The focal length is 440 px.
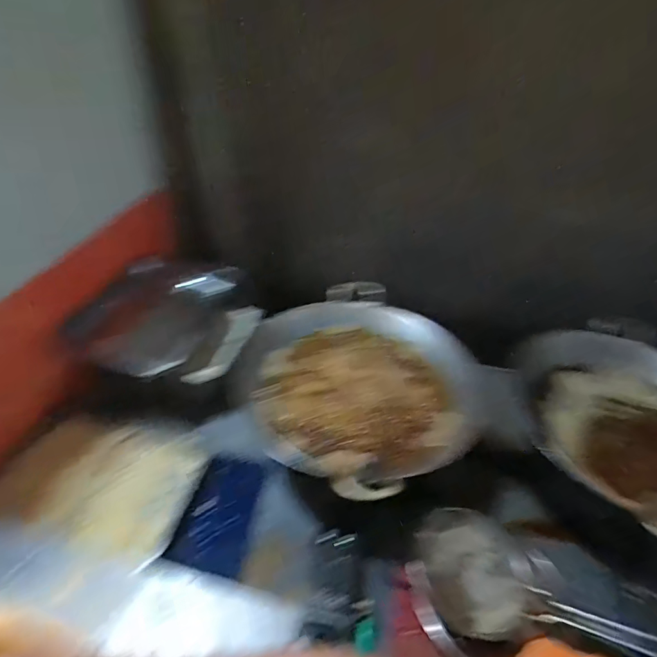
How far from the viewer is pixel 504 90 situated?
2.353ft

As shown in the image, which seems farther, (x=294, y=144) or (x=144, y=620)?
(x=294, y=144)

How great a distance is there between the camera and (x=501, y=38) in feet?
2.27

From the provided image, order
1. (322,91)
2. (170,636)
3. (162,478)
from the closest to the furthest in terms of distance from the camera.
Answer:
1. (170,636)
2. (162,478)
3. (322,91)

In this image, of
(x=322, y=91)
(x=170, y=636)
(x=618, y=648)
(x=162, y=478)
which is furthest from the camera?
(x=322, y=91)

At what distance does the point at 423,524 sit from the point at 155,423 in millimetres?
594

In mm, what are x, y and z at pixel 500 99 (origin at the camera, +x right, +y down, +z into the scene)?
(283, -378, 733)

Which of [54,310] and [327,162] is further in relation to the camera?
[327,162]

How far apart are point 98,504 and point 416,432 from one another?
1.943 feet

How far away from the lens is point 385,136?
0.96 meters

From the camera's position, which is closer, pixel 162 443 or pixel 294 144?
pixel 162 443

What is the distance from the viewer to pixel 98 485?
831 millimetres

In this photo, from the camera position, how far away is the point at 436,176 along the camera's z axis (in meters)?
0.93

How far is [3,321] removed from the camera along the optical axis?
2.732 feet

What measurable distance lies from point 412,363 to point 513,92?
0.52 m

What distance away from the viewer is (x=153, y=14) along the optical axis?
36.60 inches

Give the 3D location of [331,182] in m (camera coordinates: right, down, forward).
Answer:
(0.007, -0.357, 1.091)

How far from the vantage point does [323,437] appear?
0.83m

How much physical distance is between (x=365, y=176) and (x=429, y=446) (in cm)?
62.4

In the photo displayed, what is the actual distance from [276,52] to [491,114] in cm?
49.4

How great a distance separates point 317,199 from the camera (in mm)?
1126

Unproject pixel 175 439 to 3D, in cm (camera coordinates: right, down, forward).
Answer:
(-31.9, 23.1, 92.5)

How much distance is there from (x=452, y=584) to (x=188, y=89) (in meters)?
1.17
